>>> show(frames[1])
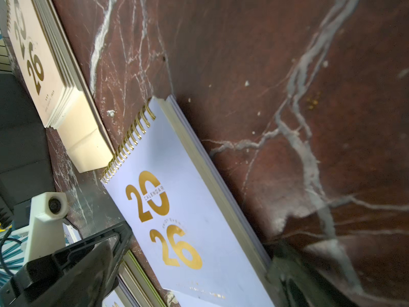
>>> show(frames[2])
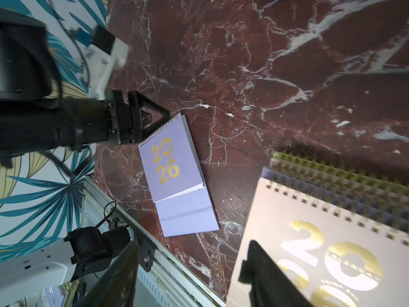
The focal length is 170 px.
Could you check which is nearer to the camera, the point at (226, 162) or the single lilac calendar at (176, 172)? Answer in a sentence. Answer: Looking at the point at (226, 162) and the single lilac calendar at (176, 172), the camera sits closer to the point at (226, 162).
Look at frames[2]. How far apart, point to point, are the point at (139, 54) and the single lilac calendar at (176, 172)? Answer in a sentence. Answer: Measured point to point, the point at (139, 54) and the single lilac calendar at (176, 172) are 0.287 meters apart.
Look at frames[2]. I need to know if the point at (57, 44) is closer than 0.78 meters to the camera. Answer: yes
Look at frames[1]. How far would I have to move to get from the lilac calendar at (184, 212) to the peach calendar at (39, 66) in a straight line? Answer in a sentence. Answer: Going straight from the lilac calendar at (184, 212) to the peach calendar at (39, 66) covers 0.227 meters.
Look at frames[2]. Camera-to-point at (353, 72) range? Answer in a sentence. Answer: The depth at the point at (353, 72) is 0.205 meters.
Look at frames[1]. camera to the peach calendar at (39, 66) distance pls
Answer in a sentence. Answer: From where the picture was taken, the peach calendar at (39, 66) is about 0.181 meters away.
